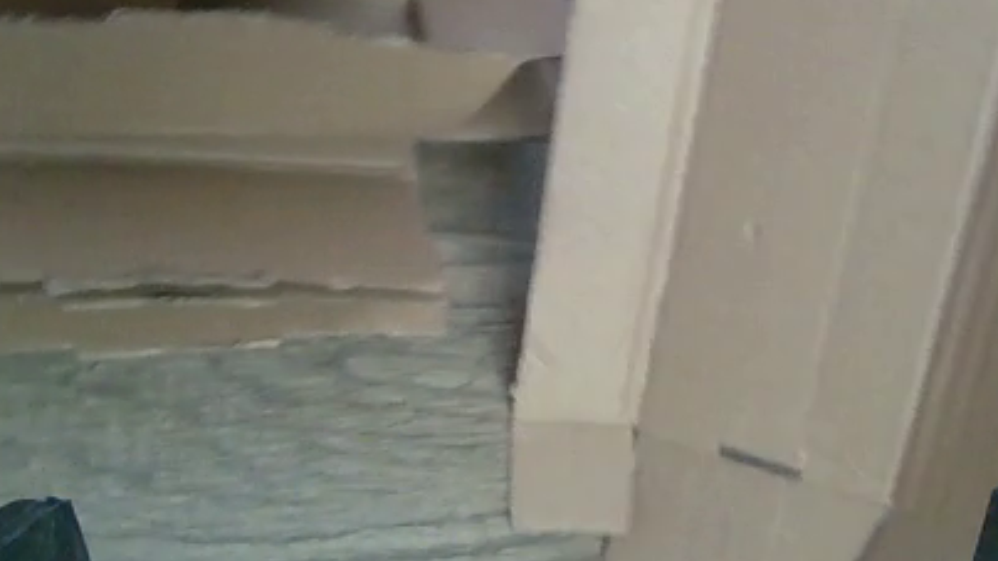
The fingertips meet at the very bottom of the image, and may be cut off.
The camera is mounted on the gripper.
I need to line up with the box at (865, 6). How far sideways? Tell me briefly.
10.7cm right to line up with the box at (865, 6).
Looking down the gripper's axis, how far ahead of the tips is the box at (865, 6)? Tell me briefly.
I'd say 23.2cm.
